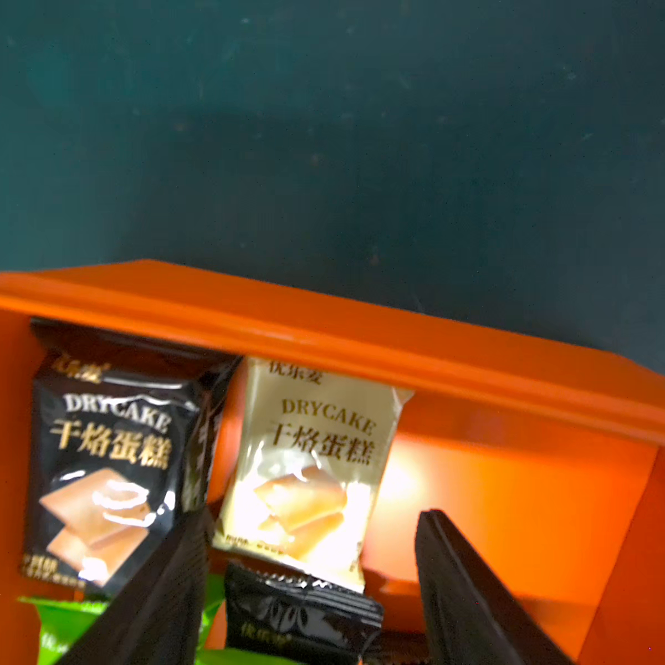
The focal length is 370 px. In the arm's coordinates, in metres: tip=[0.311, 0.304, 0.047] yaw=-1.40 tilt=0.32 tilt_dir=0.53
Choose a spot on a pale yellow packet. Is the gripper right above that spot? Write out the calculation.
Pale yellow packet: pixel (312, 459)
Spot straight below the gripper: (305, 500)
Error right in the picture ≈ 0.002 m
Error up in the picture ≈ 0.012 m
Picture right, in the arm's axes = (cos(yaw), sin(yaw)) = (cos(-1.40), sin(-1.40)) = (0.170, -0.985)
Picture up, in the arm's axes = (-sin(yaw), cos(yaw)) = (0.985, 0.170)
Move = error right × picture right + error up × picture up = 0.002 × (0.170, -0.985) + 0.012 × (0.985, 0.170) = (0.012, 0.000) m
New position = tip + move = (0.311, 0.304) + (0.012, 0.000) = (0.323, 0.304) m
Distance to move = √(0.012² + 0.000²) = 0.012 m
Lined up (within 0.02 m)? 0.012 < 0.02, so yes
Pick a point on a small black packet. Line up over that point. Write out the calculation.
Small black packet: pixel (296, 615)
Spot straight below the gripper: (305, 500)
Error right in the picture ≈ -0.003 m
Error up in the picture ≈ -0.038 m
Picture right, in the arm's axes = (cos(yaw), sin(yaw)) = (cos(-1.40), sin(-1.40)) = (0.170, -0.985)
Picture up, in the arm's axes = (-sin(yaw), cos(yaw)) = (0.985, 0.170)
Move = error right × picture right + error up × picture up = -0.003 × (0.170, -0.985) + (-0.038) × (0.985, 0.170) = (-0.038, -0.004) m
New position = tip + move = (0.311, 0.304) + (-0.038, -0.004) = (0.273, 0.300) m
Distance to move = √((-0.038)² + (-0.004)²) = 0.038 m
Lined up before moving (within 0.02 m)? 0.038 ≥ 0.02, so no
